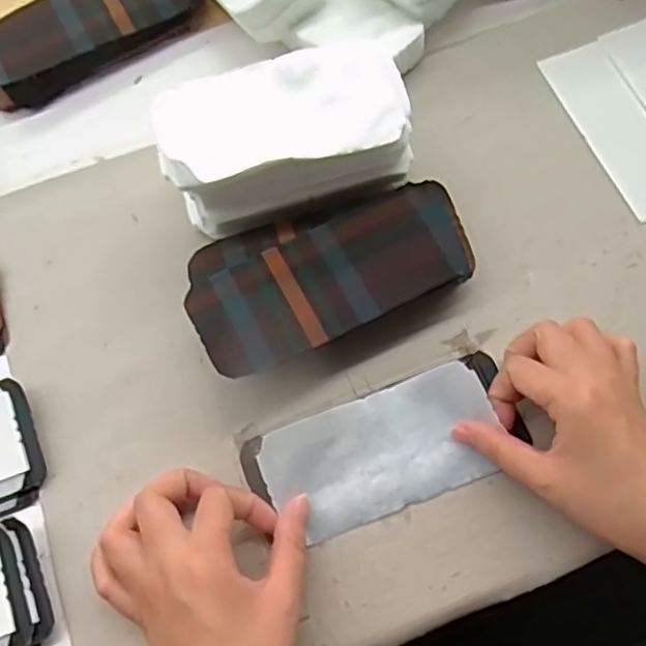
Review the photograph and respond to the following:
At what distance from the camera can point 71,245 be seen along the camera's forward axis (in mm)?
444

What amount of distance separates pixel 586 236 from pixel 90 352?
33.9 centimetres

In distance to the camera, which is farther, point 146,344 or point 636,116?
point 636,116

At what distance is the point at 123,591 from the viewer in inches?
13.32

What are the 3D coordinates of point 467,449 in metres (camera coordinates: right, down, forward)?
(0.086, 0.075, 0.375)

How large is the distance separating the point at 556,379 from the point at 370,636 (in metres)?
0.173

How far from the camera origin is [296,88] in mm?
382

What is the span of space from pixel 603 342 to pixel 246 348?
20.8 cm

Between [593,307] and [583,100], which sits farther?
[583,100]

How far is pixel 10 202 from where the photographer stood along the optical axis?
1.496 ft

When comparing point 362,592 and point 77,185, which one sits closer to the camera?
point 362,592

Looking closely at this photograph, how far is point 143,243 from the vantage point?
44.3cm

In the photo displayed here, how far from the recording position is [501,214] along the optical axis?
1.426 ft

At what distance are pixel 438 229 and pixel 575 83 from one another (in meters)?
0.177

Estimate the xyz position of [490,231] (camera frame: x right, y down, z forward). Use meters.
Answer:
(0.113, -0.062, 0.429)

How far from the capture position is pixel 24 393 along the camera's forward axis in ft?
1.309

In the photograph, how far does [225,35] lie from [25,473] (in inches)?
13.94

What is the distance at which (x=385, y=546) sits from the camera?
36.4 cm

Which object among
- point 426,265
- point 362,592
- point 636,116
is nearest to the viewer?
point 362,592

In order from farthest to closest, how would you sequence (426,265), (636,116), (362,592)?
1. (636,116)
2. (426,265)
3. (362,592)

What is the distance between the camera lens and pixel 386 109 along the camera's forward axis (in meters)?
0.379

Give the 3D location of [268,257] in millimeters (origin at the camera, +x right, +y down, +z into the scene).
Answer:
(-34, -41, 394)

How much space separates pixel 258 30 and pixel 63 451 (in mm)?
327
